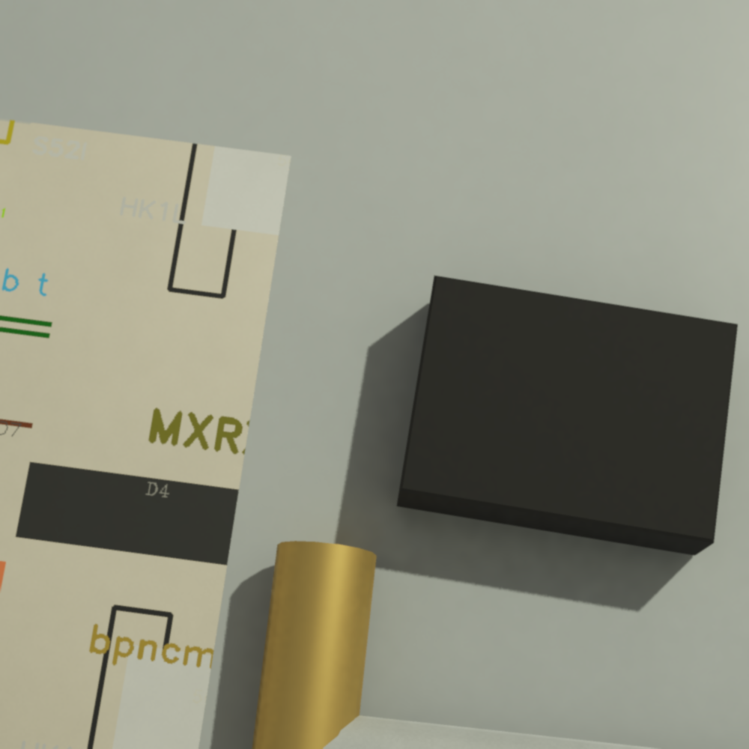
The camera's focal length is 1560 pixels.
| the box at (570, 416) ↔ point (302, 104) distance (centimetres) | 13 |
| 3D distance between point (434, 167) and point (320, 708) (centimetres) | 16 |
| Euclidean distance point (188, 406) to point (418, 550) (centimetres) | 8 |
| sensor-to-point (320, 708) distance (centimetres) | 40 |
